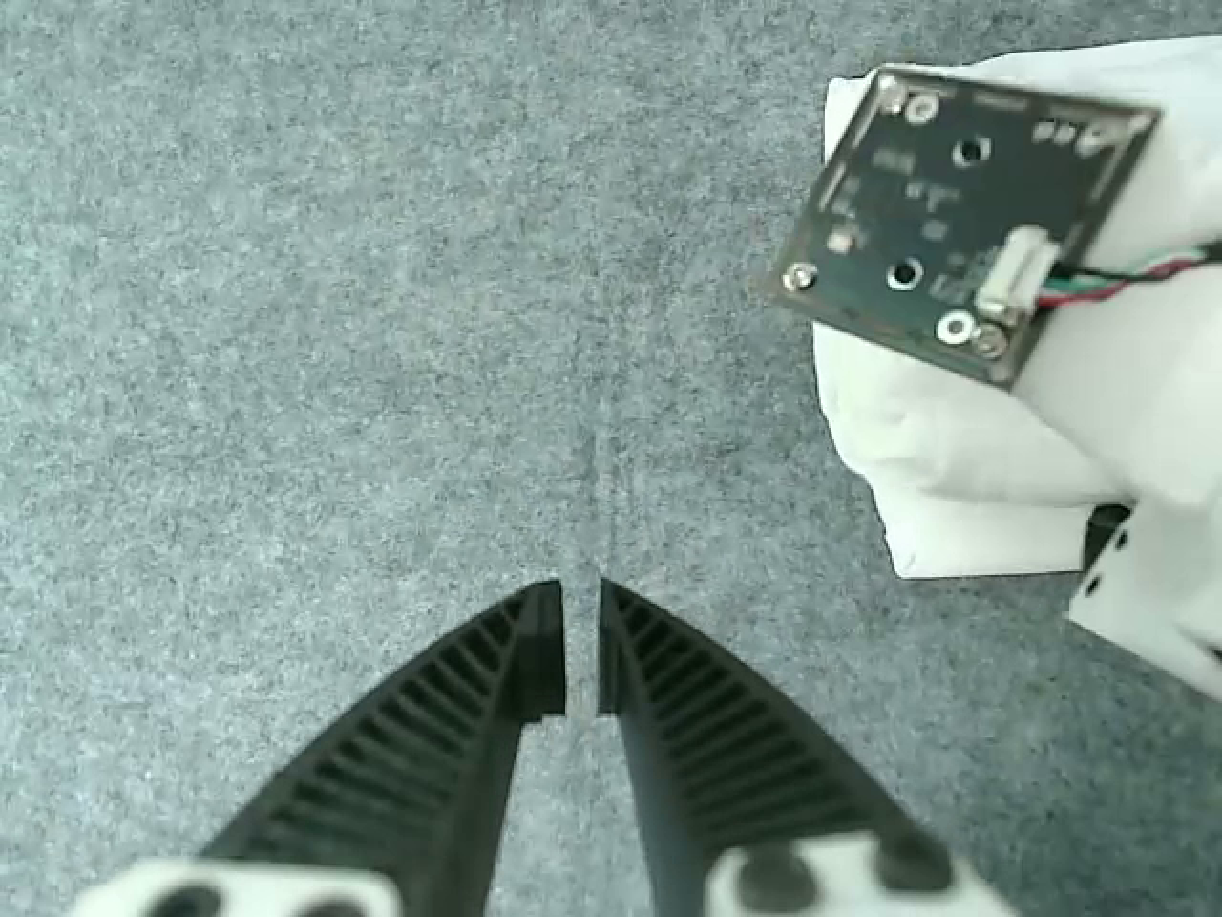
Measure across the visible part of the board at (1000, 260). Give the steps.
Real size ~ 4.4 cm
Edges: (959, 372), (1062, 95)
Size in pixels = sqrt((1062 - 959)**2 + (372 - 95)**2) = 296 px
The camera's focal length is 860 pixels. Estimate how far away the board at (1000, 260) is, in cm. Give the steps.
Distance from the camera = focal length * real size / size in pixels = 860 * 4.4 / 296 = 12.8 cm
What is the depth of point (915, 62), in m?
0.256
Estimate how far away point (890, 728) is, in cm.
25.1
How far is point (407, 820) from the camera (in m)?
0.084
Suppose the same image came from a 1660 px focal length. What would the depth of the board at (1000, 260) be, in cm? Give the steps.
Distance from the camera = focal length * real size / size in pixels = 1660 * 4.4 / 296 = 24.7 cm
